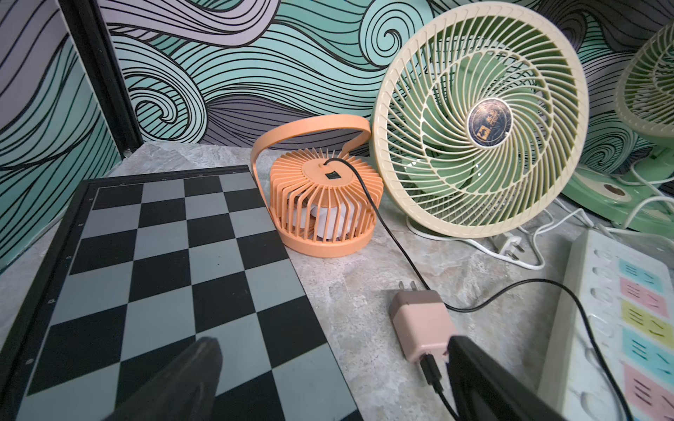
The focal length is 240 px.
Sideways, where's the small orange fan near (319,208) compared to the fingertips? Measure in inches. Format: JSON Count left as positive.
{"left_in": 0.5}
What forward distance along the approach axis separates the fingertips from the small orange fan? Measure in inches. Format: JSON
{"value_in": 5.3}
